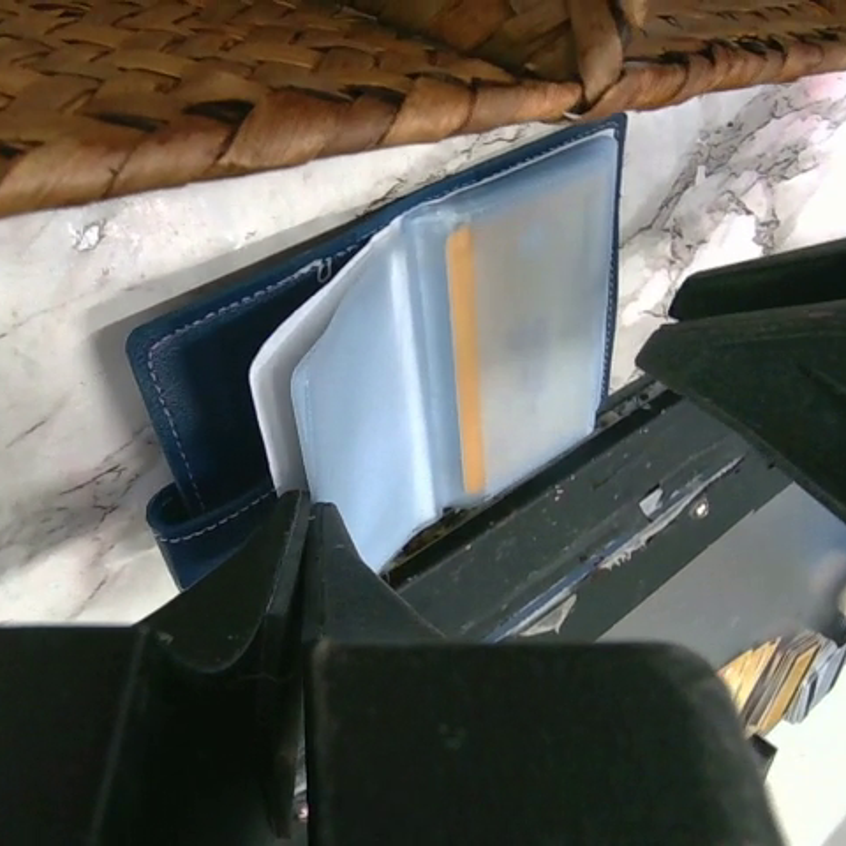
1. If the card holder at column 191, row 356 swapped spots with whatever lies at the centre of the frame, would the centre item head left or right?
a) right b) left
b
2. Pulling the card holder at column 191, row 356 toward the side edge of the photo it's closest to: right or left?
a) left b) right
a
